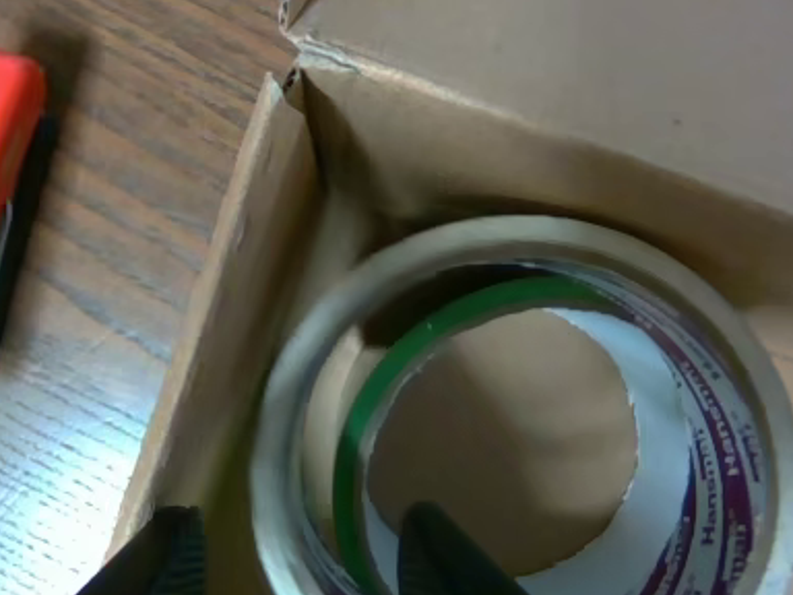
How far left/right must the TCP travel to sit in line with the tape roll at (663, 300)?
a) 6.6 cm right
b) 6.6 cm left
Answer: a
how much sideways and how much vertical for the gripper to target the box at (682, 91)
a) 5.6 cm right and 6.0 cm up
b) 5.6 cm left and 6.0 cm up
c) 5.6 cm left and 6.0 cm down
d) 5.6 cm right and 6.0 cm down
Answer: a
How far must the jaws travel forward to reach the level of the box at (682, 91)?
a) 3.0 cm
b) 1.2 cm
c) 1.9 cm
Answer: a
